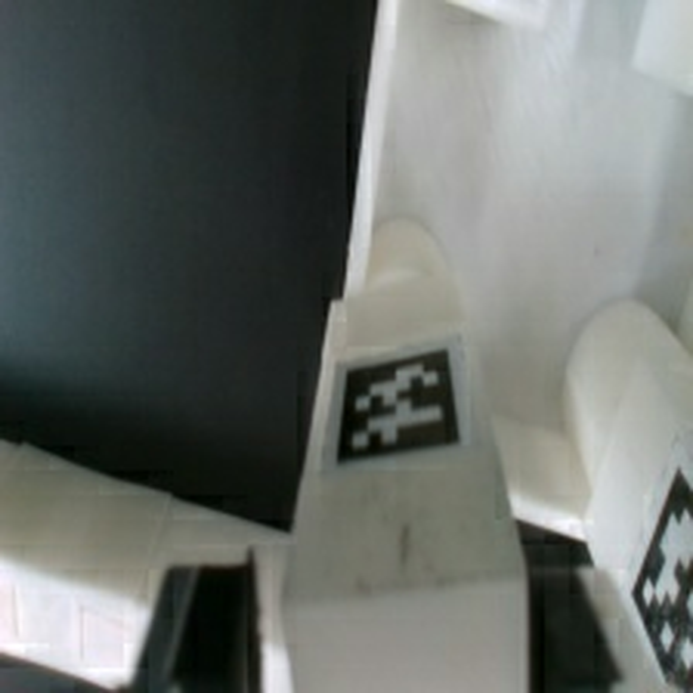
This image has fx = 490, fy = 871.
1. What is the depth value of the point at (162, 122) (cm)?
13.8
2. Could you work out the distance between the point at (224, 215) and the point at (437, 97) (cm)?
6.4
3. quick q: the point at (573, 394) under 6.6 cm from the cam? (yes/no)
no
